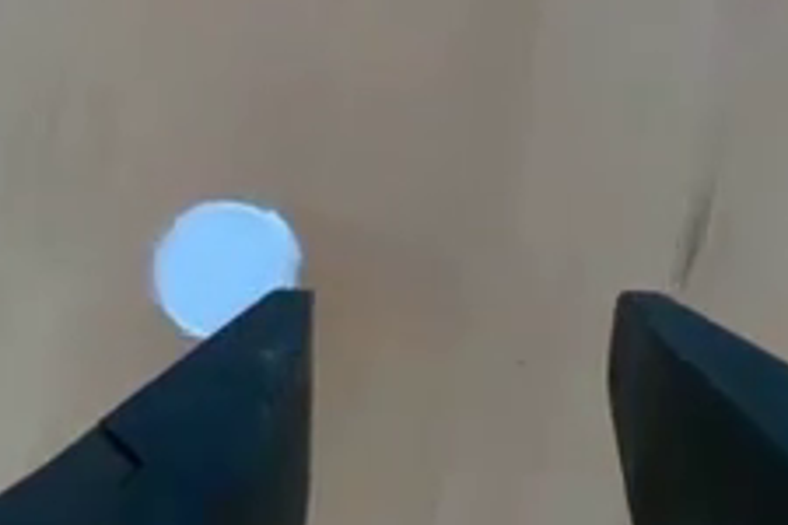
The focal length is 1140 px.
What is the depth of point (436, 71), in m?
0.28
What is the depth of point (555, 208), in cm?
27.9
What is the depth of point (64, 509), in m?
0.06
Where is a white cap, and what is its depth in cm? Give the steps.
Position in the image: (229, 257)
Opposite edges: (159, 295), (286, 221)
Size in pixels = √((286 - 159)² + (295 - 221)²) = 147 px
Actual size ≈ 2.7 cm
Distance from the camera = focal length · actual size / size in pixels = 1140 · 2.7 / 147 = 20.9 cm
